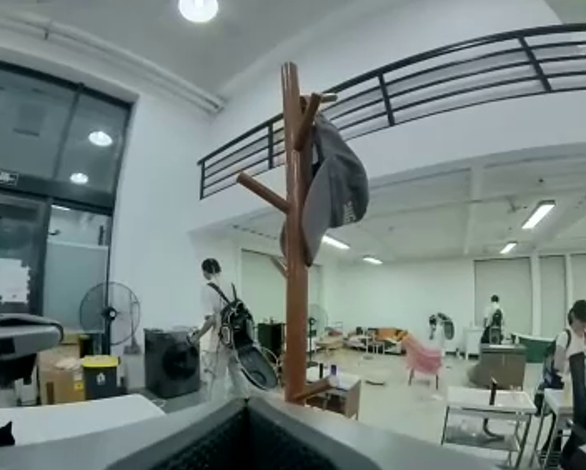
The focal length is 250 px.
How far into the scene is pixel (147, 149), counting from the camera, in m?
3.46 m.
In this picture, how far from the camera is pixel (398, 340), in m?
5.90 m.
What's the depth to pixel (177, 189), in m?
3.79 m.
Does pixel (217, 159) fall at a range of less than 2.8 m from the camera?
No.
